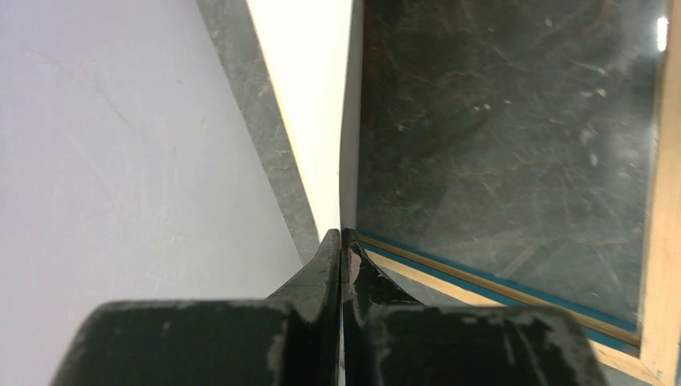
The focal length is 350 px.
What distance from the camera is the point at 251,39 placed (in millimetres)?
406

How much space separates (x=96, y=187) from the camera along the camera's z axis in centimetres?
49.1

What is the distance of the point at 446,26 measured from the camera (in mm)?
214

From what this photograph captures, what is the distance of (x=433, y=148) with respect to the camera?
0.863ft

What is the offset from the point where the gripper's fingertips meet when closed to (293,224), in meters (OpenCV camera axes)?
(-0.081, 0.029, 0.396)

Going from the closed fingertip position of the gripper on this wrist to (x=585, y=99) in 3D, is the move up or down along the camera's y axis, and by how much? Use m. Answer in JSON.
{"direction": "up", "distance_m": 0.066}

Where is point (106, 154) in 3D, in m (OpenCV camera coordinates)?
(-0.346, -0.057, 0.496)

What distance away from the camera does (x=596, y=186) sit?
0.612 ft

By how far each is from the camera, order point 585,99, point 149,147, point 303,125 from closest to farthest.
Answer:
point 585,99
point 303,125
point 149,147

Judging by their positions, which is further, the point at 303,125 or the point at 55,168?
the point at 55,168

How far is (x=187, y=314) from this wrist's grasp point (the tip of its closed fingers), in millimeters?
117

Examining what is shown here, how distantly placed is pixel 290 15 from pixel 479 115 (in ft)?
0.663

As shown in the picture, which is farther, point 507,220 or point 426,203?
point 426,203

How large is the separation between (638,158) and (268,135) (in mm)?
405

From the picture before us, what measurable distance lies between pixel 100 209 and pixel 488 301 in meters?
0.520

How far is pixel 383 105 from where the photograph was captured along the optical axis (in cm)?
28.5

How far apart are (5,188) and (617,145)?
626 millimetres

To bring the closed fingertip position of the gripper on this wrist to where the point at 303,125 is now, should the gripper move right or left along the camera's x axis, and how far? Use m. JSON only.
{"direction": "left", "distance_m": 0.044}

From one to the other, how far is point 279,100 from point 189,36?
0.295 metres

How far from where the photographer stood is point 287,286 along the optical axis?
8.8 cm

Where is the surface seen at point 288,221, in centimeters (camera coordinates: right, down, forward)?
(-9.2, 4.4, 55.5)

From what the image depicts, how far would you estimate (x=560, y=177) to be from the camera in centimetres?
19.9

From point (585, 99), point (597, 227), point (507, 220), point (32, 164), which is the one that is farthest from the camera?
point (32, 164)

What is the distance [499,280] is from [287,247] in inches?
18.31

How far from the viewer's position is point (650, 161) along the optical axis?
164 mm

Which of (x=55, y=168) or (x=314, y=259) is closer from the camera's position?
(x=314, y=259)

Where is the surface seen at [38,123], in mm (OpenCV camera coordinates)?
(-405, -93, 453)
